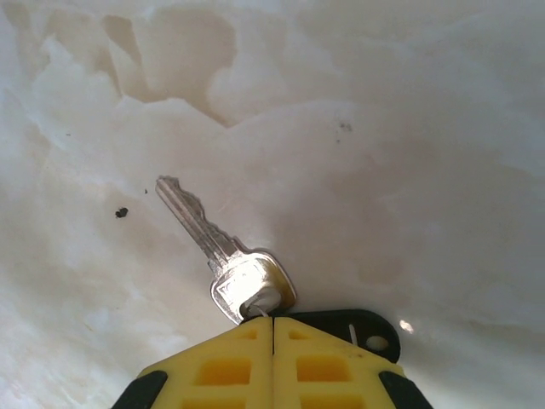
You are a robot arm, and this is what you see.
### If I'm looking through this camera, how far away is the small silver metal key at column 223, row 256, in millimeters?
The small silver metal key at column 223, row 256 sits about 101 millimeters away.

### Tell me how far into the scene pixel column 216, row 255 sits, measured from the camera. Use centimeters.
10.1 centimeters.

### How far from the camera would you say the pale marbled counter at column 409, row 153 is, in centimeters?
It's about 7.9 centimeters away.

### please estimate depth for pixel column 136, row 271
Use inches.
4.4 inches.

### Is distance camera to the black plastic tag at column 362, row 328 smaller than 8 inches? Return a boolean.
True

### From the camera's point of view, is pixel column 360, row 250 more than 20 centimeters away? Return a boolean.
False

